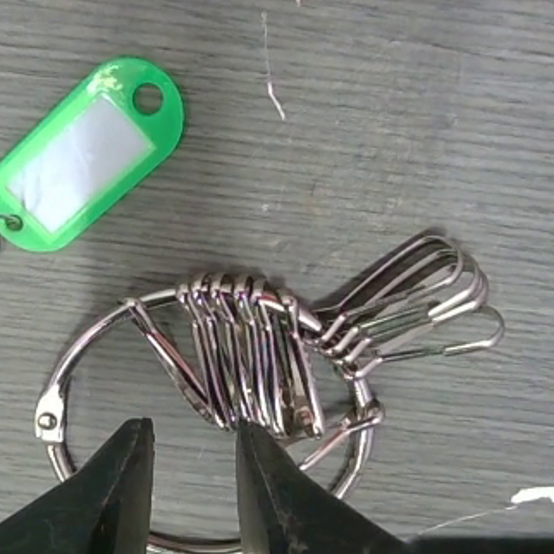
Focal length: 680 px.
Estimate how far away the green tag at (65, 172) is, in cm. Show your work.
Physical span ≈ 4.9 cm
Edge pixels: (0, 232), (169, 78)
Span in the image = √((169 − 0)² + (232 − 78)²) = 229 px
Distance from the camera = focal length × physical span / span in the image = 680 × 4.9 / 229 = 14.6 cm
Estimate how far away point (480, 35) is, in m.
0.132
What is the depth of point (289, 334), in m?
0.156
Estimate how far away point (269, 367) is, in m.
0.158
